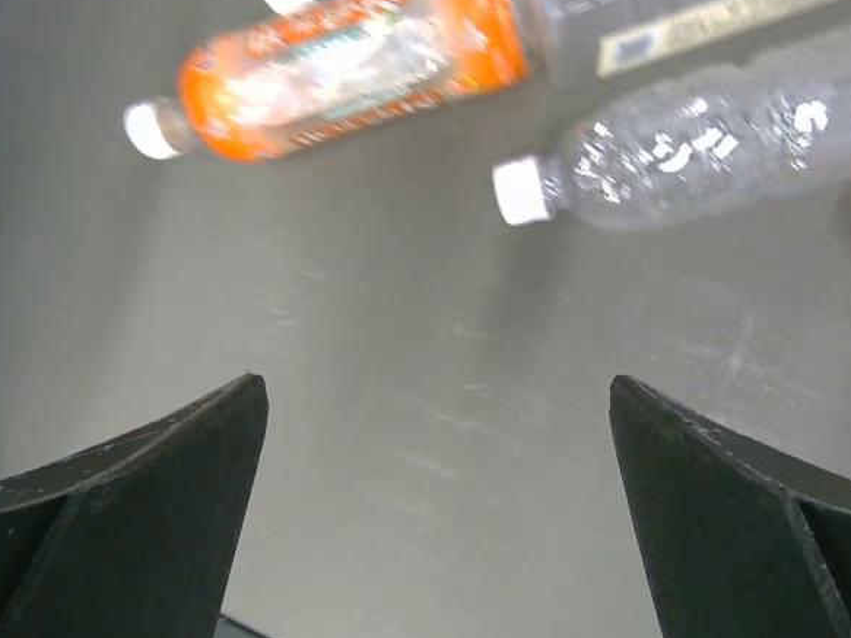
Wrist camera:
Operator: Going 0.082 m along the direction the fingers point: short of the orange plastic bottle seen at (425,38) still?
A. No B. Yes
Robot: B
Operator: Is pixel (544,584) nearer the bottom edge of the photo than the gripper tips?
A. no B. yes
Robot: B
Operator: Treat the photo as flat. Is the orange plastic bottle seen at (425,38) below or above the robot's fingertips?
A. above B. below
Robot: A
